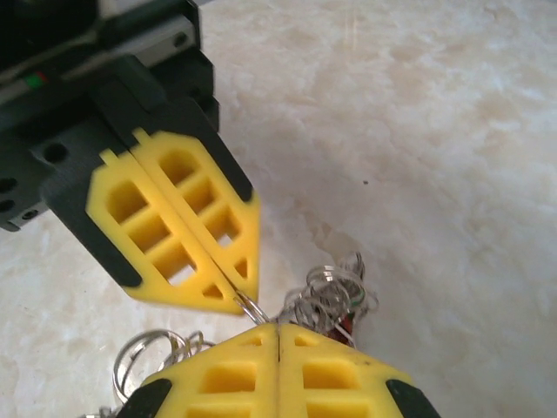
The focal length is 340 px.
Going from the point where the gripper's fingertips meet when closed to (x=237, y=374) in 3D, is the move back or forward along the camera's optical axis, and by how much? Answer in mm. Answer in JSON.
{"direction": "back", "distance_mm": 22}

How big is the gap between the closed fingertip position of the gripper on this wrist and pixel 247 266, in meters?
0.03

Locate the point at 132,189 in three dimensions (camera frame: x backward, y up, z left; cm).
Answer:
(-10.3, 0.7, 4.4)

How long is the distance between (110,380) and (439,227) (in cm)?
27.1

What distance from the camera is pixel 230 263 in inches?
4.31

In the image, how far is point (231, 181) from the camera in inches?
4.43

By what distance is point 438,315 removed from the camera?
0.762 feet

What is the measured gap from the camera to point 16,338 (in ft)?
0.89

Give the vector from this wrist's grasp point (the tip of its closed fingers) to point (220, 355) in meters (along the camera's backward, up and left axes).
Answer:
(0.021, 0.005, 0.013)

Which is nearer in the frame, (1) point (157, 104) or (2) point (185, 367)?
(2) point (185, 367)

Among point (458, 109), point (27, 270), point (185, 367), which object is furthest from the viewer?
point (458, 109)

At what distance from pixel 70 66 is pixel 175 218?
2.29 inches

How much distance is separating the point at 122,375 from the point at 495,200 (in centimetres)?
31.7

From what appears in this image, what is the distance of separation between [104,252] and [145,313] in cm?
19.0

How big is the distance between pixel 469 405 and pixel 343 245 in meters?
0.13

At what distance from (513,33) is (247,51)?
33.0 cm

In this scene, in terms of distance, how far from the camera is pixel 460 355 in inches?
8.51

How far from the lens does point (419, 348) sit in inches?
8.75

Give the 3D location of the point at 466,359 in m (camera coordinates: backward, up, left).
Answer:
(-0.214, -0.093, -0.119)

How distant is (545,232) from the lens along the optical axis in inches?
10.03

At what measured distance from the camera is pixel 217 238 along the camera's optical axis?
12.1 cm

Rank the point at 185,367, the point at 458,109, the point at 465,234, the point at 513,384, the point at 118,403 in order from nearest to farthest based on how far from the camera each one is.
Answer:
the point at 185,367, the point at 513,384, the point at 118,403, the point at 465,234, the point at 458,109

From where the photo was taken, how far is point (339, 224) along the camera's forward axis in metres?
0.29

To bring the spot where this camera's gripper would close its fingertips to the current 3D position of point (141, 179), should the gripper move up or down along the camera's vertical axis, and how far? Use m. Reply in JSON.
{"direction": "up", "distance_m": 0.045}

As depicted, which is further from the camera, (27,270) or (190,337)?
(27,270)

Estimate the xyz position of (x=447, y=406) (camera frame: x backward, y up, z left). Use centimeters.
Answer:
(-20.2, -11.5, -10.1)

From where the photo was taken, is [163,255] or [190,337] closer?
[163,255]
